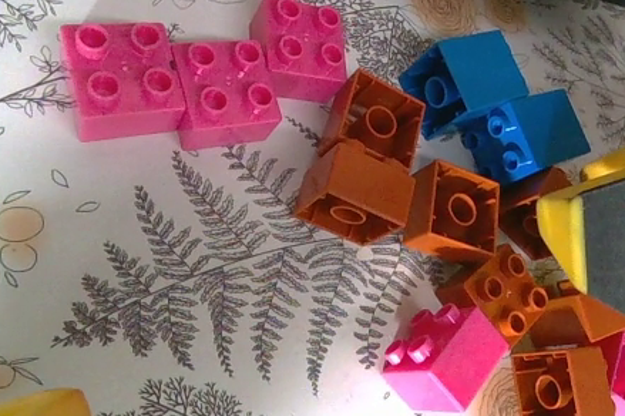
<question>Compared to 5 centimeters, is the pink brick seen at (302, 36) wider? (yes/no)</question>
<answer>no</answer>
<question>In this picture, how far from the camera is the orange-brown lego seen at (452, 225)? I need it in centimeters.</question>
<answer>21.4 centimeters</answer>
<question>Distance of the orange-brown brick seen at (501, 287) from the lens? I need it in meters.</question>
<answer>0.211 meters</answer>
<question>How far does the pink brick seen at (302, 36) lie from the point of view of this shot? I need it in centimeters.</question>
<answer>20.6 centimeters</answer>
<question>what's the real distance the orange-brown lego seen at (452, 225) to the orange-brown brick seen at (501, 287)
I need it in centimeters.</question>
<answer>3.0 centimeters</answer>
